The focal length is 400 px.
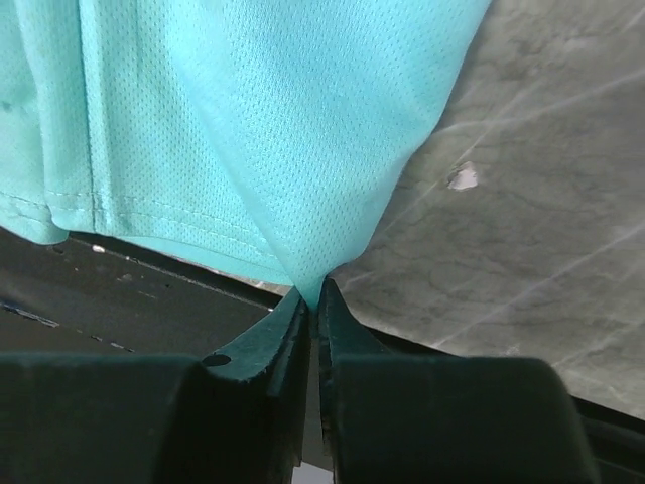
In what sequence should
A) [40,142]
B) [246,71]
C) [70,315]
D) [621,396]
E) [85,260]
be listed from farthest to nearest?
[70,315], [85,260], [621,396], [40,142], [246,71]

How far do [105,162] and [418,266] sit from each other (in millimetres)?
108

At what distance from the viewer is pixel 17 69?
119 millimetres

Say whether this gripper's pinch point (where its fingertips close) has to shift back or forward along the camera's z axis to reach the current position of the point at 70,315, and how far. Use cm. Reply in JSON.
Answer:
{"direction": "forward", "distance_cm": 4.8}

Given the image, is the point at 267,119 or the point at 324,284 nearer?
the point at 267,119

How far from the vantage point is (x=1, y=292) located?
7.81 inches

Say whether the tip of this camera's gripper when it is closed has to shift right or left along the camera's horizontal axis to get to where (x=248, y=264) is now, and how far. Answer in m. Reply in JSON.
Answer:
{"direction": "left", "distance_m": 0.025}

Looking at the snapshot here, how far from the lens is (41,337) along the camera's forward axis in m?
0.213

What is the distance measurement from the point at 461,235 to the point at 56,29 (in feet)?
0.433

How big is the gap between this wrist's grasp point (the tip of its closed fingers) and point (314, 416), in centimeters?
8.6

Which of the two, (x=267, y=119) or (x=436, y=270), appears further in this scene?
(x=436, y=270)

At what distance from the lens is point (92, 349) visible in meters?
0.208

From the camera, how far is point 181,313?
0.178 meters

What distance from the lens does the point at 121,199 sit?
5.16 inches

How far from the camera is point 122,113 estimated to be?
11.8 cm

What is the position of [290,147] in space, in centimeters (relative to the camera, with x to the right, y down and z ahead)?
(-1.1, -2.5, 10.7)

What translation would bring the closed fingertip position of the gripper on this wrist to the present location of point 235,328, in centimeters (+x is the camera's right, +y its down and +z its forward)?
(-3.7, 2.1, 2.7)

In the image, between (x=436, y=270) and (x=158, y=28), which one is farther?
(x=436, y=270)

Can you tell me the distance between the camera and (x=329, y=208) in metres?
0.112

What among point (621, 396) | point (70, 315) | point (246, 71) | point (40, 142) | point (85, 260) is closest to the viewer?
point (246, 71)

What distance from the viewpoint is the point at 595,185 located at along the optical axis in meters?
0.109

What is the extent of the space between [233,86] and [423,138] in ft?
0.172

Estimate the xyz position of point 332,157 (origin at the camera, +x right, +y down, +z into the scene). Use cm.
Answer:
(0.0, -2.2, 10.6)

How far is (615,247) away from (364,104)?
0.287ft

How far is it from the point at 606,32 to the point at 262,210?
96mm

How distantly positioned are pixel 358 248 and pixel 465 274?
1.57 inches

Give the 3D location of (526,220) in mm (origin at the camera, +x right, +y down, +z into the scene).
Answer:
(60, -6, 120)
